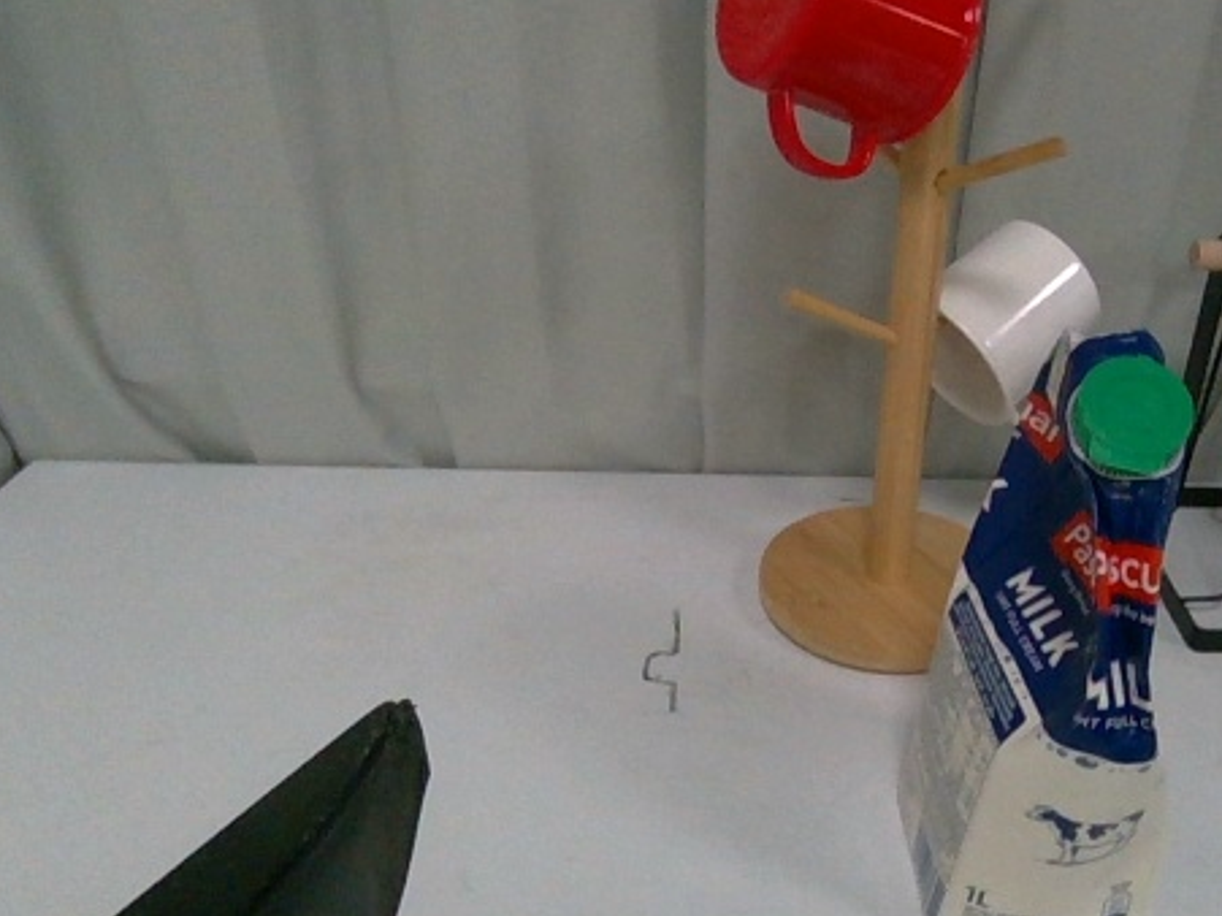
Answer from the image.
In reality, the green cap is 30 mm wide.
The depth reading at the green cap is 281 mm.
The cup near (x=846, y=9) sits 357 mm from the camera.
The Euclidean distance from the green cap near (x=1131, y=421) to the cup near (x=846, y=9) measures 174 mm.
